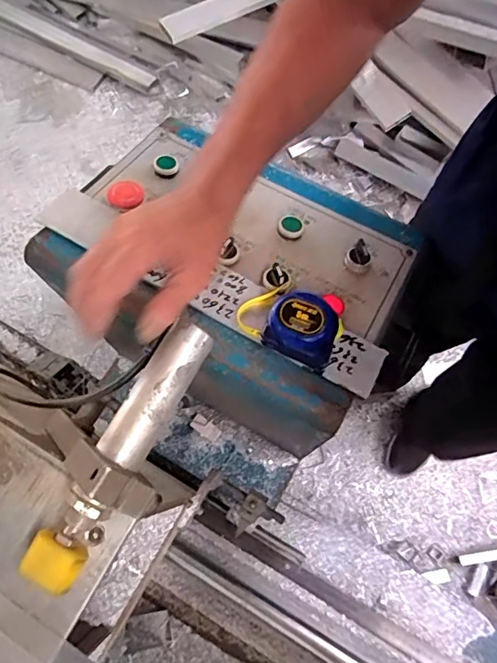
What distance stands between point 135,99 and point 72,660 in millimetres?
1627

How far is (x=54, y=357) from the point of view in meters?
0.918

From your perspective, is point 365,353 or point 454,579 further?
point 454,579

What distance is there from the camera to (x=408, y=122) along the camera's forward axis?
1355 millimetres

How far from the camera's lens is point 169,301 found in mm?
360

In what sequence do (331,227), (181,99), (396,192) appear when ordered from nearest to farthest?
(331,227) < (396,192) < (181,99)

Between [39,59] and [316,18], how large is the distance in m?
1.647

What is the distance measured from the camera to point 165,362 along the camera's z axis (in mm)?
374

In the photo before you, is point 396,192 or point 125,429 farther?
point 396,192

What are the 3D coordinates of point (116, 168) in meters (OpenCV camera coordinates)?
(-0.157, -0.194, 0.576)

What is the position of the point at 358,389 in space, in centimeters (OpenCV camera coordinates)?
(10.2, 5.4, 45.3)

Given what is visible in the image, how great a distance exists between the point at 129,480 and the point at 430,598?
31.90 inches

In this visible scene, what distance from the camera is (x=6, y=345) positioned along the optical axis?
1.071 metres

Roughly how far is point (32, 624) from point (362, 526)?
1010 millimetres

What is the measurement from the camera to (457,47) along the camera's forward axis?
1.227 meters

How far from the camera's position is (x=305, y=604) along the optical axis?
2.255ft

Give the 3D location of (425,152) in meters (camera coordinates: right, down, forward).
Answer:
(0.507, -0.511, 1.388)

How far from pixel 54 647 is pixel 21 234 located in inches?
53.80

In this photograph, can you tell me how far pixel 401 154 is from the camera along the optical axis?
1404 millimetres

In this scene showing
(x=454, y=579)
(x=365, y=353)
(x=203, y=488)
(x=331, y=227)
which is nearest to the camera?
(x=365, y=353)

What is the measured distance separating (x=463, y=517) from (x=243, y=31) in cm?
150.8

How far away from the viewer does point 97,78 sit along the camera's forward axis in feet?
5.340

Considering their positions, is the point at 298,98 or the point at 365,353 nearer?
the point at 298,98
